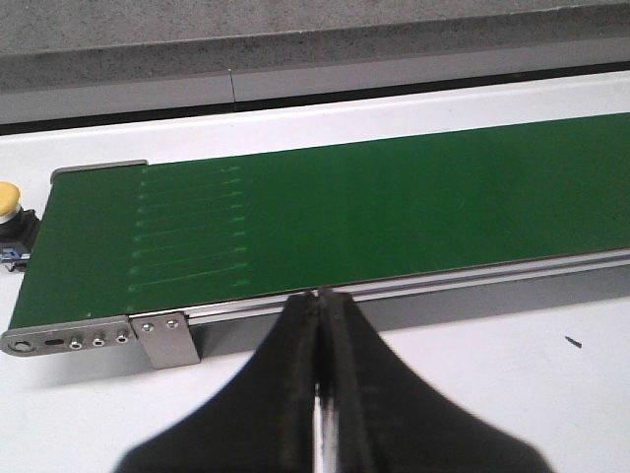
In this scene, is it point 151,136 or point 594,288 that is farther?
point 151,136

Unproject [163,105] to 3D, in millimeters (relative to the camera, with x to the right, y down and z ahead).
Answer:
(-179, -128, 573)

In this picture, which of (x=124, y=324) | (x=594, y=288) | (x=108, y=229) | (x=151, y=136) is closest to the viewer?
(x=124, y=324)

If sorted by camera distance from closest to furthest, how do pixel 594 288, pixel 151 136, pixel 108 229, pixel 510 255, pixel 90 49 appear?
pixel 510 255 < pixel 108 229 < pixel 594 288 < pixel 90 49 < pixel 151 136

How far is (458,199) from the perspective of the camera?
0.38 meters

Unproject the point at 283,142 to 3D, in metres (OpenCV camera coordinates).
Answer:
(-0.037, -0.081, 0.544)

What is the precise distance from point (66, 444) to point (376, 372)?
0.33 metres

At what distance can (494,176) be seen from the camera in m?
0.40

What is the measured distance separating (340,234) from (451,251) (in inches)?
3.18

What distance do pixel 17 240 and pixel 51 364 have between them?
0.11m

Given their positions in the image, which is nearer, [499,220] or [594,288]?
[499,220]

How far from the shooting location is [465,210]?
0.37 meters

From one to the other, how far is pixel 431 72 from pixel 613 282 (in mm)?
316

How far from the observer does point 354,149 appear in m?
0.43

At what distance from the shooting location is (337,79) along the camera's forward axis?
0.58 metres

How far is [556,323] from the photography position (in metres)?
0.39

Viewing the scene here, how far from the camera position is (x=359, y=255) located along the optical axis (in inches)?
13.60

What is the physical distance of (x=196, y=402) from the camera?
0.34 metres

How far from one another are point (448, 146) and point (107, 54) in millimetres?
358

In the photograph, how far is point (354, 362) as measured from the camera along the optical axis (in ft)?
0.27

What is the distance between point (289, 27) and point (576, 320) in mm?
398

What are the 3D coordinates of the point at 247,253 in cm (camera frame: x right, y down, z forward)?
(-4.9, 2.8, 34.8)

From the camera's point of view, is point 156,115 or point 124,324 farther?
point 156,115
